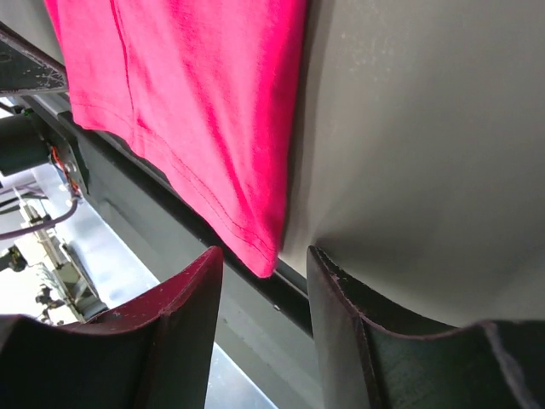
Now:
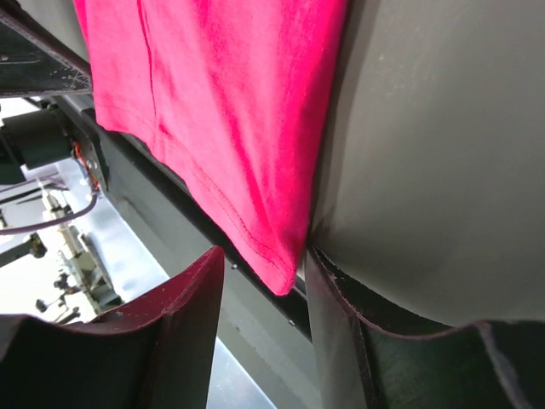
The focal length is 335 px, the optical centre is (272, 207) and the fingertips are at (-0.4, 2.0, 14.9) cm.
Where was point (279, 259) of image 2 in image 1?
[260, 241]
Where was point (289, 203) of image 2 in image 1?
[266, 183]
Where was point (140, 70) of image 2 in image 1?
[115, 65]
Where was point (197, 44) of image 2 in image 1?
[171, 35]
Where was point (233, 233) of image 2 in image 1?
[215, 220]
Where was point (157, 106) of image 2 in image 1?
[135, 101]
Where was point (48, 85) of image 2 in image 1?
[21, 84]
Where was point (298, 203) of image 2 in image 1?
[275, 182]
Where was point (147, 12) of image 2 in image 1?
[120, 6]
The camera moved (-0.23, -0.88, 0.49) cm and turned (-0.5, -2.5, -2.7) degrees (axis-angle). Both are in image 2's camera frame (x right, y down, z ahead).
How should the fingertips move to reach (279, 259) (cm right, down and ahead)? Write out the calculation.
Same point in image 1: (260, 241)
Lens distortion: small
Corrected for the turn = (260, 241) rotated by (0.5, 2.5, 2.7) degrees = (273, 238)
Shift in y = 238 - 259 = -21 px
Pixels from centre = 238 - 207 = 31 px
Depth = (focal length × move down - pixels from centre × move ahead) / shift = (335 × (-0.88) - 31 × 0.49) / (-21) = (-294.8 - 15.19) / (-21) = -309.99 / (-21) = 14.8 cm
Right of the camera = (x - centre x) × depth / focal length = (279 - 272) × 14.8 / 335 = 0.3 cm
Down from the camera = (y - centre y) × depth / focal length = (259 - 207) × 14.8 / 335 = 2.3 cm
From the fingertips = (right, down, depth) - fingertips = (0.3, 2.3, 14.8) - (-0.4, 2.0, 14.9) = (0.7, 0.3, -0.1) cm
Between the fingers? yes
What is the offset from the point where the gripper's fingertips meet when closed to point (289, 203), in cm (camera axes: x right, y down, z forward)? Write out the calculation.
Same point in image 1: (266, 183)
Lens distortion: small
Corrected for the turn = (266, 183) rotated by (0.5, 2.5, 2.7) degrees = (282, 180)
Shift in y = 180 - 203 = -23 px
Pixels from centre = 180 - 207 = -27 px
Depth = (focal length × move down - pixels from centre × move ahead) / shift = (335 × (-0.88) - (-27) × 0.49) / (-23) = (-294.8 - (-13.23)) / (-23) = -281.57 / (-23) = 12.2 cm
Right of the camera = (x - centre x) × depth / focal length = (289 - 272) × 12.2 / 335 = 0.6 cm
Down from the camera = (y - centre y) × depth / focal length = (203 - 207) × 12.2 / 335 = -0.1 cm
From the fingertips = (right, down, depth) - fingertips = (0.6, -0.1, 12.2) - (-0.4, 2.0, 14.9) = (1.0, -2.1, -2.7) cm
Between the fingers? no
